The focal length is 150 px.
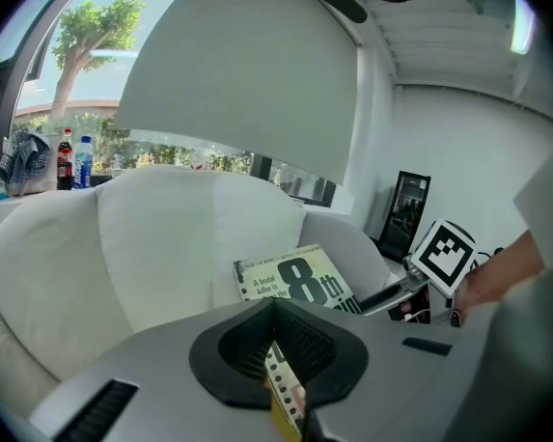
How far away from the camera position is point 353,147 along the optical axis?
1.29m

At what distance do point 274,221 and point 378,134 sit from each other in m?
1.87

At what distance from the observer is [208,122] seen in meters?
0.57

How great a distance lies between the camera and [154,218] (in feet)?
0.65

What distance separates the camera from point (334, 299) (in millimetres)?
197

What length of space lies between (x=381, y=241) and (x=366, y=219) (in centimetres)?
37.9

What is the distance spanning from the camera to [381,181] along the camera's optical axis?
1.83 m

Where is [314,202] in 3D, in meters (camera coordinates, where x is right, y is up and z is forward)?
(0.375, 0.189, 1.425)

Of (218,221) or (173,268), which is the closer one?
(173,268)

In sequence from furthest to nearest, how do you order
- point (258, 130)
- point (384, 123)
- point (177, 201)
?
point (384, 123) → point (258, 130) → point (177, 201)

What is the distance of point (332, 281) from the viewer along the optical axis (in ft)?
0.72

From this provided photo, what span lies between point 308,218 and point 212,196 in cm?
22.9

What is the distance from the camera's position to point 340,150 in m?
1.25

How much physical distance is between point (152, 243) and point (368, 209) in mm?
2118

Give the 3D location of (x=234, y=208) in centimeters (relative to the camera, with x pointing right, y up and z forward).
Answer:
(-8.6, 2.5, 28.7)

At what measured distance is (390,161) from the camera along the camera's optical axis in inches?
69.09

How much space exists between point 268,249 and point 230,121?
0.70 m

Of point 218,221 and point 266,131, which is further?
point 266,131

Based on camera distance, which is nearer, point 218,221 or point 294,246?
point 218,221

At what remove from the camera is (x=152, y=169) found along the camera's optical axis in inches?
8.96

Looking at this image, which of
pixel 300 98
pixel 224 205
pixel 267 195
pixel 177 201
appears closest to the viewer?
pixel 177 201

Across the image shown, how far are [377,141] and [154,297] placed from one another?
82.56 inches

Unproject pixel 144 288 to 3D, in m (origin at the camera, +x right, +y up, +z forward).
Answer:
(-0.195, -0.099, 0.157)
